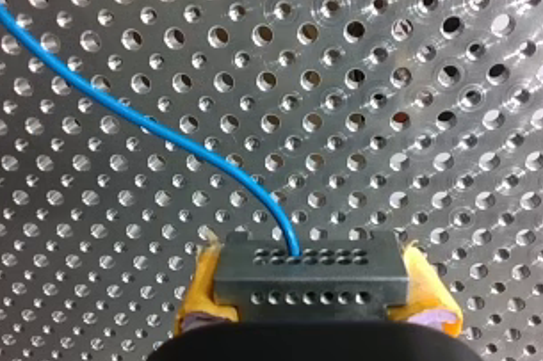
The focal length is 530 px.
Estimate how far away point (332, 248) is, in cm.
12.0
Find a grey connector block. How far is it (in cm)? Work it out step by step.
Location: (339, 283)
Edges: (216, 277), (406, 277)
Size in the image = 406 - 216 = 190 px
Physical size ~ 4.0 cm
Depth = focal length * physical size / size in the image = 530 * 4.0 / 190 = 11.2 cm
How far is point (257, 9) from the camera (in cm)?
23.1
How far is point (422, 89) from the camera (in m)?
0.236
